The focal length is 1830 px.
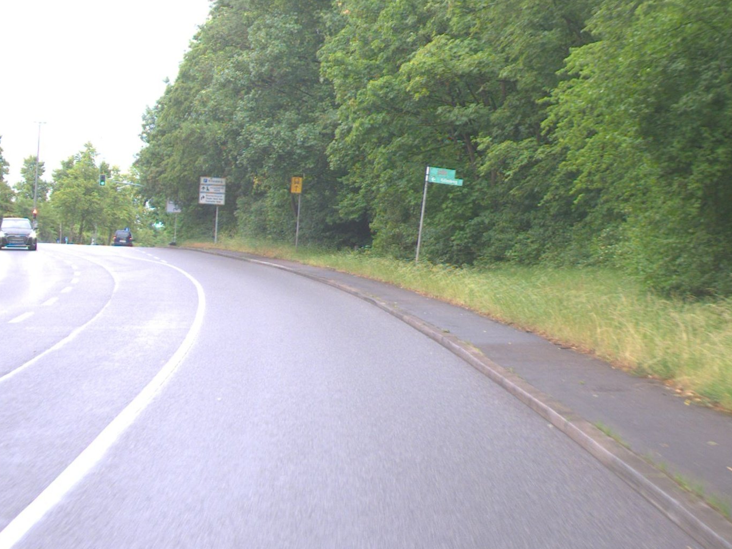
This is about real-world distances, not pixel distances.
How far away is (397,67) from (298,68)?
22.2m

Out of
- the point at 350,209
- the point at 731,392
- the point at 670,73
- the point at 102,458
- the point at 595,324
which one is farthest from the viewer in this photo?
the point at 350,209

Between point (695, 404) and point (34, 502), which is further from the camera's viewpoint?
point (695, 404)

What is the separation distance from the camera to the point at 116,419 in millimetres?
14308

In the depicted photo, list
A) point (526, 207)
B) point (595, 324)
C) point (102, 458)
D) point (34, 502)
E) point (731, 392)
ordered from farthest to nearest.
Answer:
1. point (526, 207)
2. point (595, 324)
3. point (731, 392)
4. point (102, 458)
5. point (34, 502)

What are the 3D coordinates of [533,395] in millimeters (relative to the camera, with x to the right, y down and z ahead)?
(1473, 1056, 16011)

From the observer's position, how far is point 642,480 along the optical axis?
35.4 ft

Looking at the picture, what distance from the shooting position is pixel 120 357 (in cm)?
2079

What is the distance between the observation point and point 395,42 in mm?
48952

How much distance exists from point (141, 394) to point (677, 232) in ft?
47.8

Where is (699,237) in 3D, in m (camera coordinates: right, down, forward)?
(5.11, -0.56, 27.87)

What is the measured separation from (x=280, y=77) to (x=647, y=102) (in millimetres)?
51794

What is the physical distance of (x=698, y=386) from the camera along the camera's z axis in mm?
15966

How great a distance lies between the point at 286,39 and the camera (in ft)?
235

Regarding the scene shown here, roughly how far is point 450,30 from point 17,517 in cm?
3790

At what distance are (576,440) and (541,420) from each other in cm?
147

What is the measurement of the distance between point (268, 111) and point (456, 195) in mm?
24816

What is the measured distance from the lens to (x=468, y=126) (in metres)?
51.1

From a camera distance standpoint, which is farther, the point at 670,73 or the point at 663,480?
the point at 670,73

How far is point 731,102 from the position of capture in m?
24.0

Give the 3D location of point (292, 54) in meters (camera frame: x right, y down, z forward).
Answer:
(-2.88, -8.52, 71.17)

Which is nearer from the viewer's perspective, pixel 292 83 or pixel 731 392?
pixel 731 392

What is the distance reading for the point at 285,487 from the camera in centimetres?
1075
